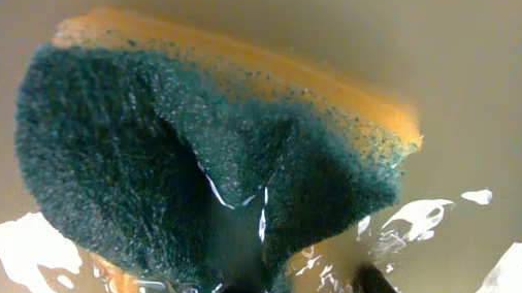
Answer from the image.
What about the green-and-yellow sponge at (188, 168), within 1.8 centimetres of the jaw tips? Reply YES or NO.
NO
